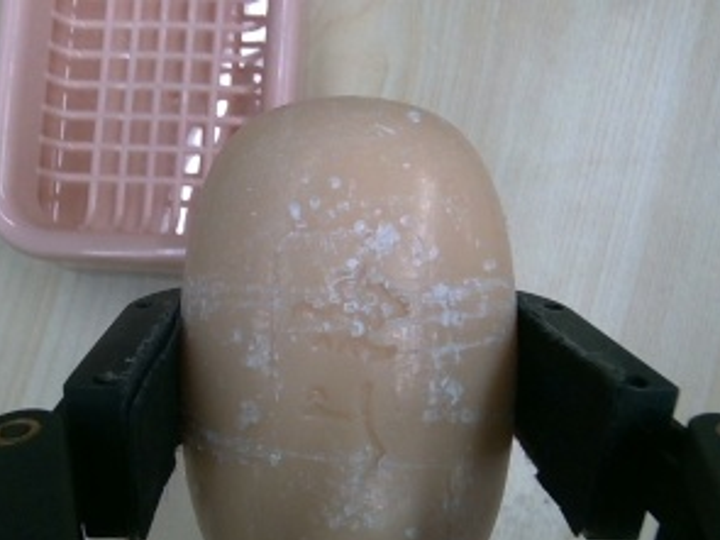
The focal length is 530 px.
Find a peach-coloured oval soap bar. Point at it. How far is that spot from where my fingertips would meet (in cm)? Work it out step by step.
Where the fingertips would meet: at (343, 323), depth: about 11.2 cm
Peach-coloured oval soap bar: at (350, 282), depth: about 7.3 cm
Forward = object depth - fingertip depth = 7.3 - 11.2 = -3.9 cm
Right of the fingertips: about -0.3 cm
Down from the fingertips: about -0.8 cm
Straight-line distance = sqrt(forward^2 + right^2 + down^2) = sqrt((-3.9)^2 + (-0.3)^2 + (-0.8)^2) = 4.0 cm
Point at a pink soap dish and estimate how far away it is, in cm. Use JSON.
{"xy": [135, 79], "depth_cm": 16.4}
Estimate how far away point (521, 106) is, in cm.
17.3
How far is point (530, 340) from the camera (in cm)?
8.4
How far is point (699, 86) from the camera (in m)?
0.171
